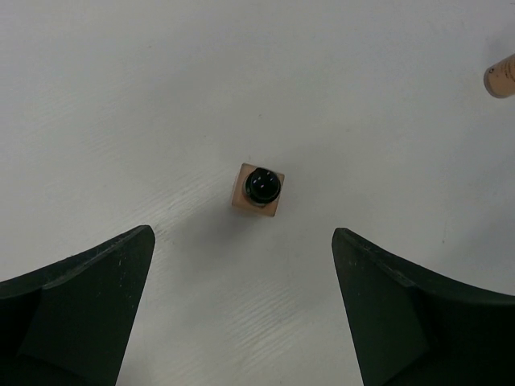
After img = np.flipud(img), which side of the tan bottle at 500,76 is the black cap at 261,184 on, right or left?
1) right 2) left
2) left
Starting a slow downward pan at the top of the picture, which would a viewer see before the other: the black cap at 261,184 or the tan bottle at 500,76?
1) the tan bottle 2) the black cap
1) the tan bottle
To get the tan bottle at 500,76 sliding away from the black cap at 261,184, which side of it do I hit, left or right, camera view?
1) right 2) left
2) left
